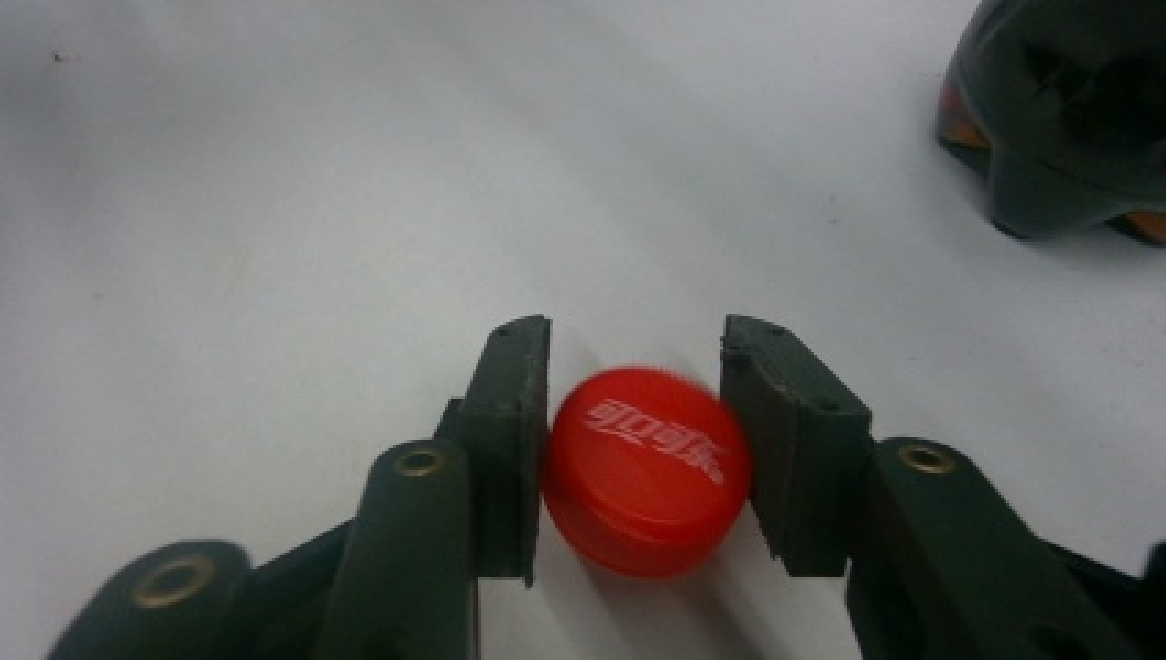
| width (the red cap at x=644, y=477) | 2.4 centimetres. |
